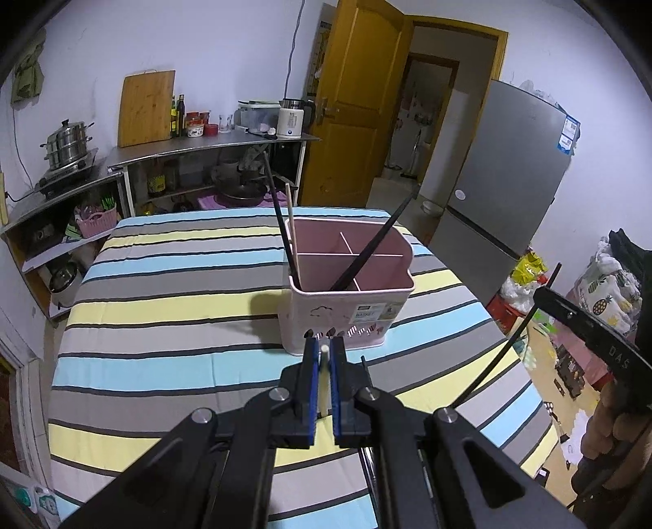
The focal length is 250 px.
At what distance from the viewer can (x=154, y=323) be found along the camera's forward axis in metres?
0.287

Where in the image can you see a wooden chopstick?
(324, 379)

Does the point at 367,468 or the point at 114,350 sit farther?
the point at 114,350

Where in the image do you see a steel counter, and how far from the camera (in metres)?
(204, 143), 1.010 metres

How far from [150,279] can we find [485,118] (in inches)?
54.23

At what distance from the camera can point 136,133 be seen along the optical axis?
92.2 centimetres

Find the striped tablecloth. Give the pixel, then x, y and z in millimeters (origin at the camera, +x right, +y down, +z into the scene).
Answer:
[171, 293], at (-228, 21, 331)

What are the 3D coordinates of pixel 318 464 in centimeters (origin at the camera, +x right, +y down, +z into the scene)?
(-0.4, 19.2, 20.9)

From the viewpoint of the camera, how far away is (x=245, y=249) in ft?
1.457

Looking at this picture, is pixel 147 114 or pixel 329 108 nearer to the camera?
pixel 147 114

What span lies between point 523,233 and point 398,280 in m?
1.059

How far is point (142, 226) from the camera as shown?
464 mm

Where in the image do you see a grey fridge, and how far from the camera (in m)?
(501, 171), 0.868 m

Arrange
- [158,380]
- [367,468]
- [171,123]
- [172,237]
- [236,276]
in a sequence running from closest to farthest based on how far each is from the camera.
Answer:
1. [367,468]
2. [158,380]
3. [236,276]
4. [172,237]
5. [171,123]

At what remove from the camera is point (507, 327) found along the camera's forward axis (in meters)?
1.180

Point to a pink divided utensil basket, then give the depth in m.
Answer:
[351,293], 0.253 m

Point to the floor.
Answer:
(558, 468)

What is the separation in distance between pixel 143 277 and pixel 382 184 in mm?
3307

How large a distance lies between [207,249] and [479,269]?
1252 millimetres

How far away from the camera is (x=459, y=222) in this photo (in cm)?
113.8

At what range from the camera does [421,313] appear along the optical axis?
39.8 centimetres

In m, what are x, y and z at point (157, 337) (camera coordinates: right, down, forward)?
(-0.219, 0.076, 0.273)

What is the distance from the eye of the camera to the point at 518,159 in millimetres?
777
